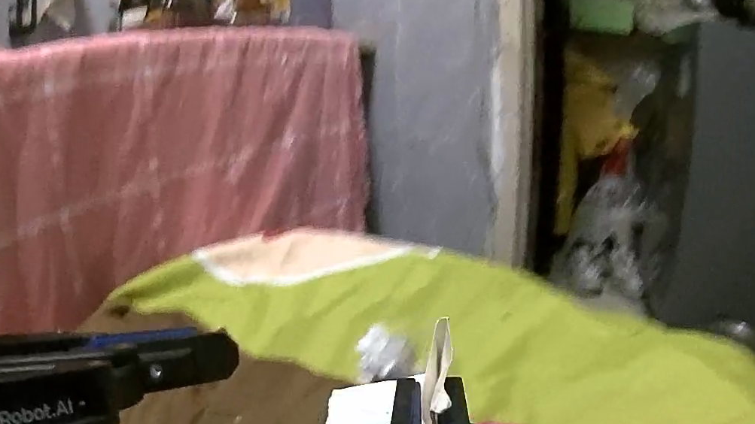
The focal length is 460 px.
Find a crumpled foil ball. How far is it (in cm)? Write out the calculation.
Position in the image: (383, 351)
Edges: (359, 355), (411, 348)
Span in the image = sqrt((411 - 359)**2 + (355 - 348)**2) = 52 px
Actual span ~ 2.9 cm
Distance from the camera = focal length * actual span / span in the image = 460 * 2.9 / 52 = 25.7 cm
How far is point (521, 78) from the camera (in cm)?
67.0
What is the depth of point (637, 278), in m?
1.384
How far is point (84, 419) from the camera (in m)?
0.084
